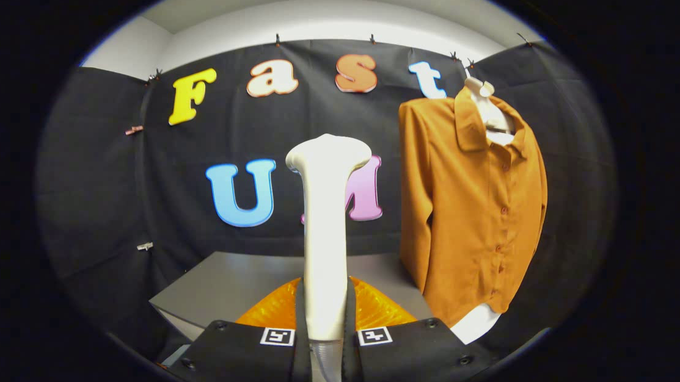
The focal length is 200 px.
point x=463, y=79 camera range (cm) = 88.1
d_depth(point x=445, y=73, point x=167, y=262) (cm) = 13.7
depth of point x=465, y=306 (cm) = 30.7
